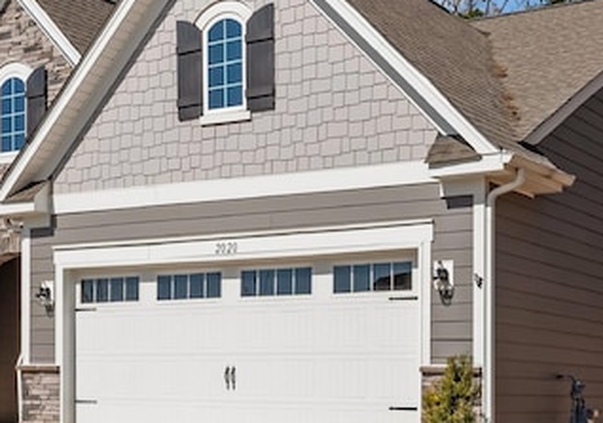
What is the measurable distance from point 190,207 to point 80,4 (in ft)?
19.5

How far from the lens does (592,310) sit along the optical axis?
1550 centimetres

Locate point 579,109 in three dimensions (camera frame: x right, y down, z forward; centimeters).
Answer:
(327, -121, 1524)

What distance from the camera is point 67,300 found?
16241mm

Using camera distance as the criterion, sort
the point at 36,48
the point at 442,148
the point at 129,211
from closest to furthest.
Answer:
the point at 442,148, the point at 129,211, the point at 36,48

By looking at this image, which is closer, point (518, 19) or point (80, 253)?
point (80, 253)

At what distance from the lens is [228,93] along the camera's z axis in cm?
1512

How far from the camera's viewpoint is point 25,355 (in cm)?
1648

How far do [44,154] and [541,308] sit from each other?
6506 millimetres

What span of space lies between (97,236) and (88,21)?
462 centimetres

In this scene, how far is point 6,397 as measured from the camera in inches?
742

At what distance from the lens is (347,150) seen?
1416cm

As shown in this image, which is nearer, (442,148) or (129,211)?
(442,148)

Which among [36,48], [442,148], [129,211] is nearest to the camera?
[442,148]

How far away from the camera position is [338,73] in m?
14.3

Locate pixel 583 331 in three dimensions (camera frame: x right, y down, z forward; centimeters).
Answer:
(329, 140, 1525)

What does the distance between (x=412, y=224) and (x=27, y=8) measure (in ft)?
26.3

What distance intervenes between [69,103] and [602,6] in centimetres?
796

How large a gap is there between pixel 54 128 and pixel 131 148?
115 centimetres

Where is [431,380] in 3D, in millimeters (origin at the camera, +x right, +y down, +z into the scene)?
(1322, 1718, 13234)

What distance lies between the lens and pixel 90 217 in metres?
16.0

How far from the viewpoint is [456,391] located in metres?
12.4
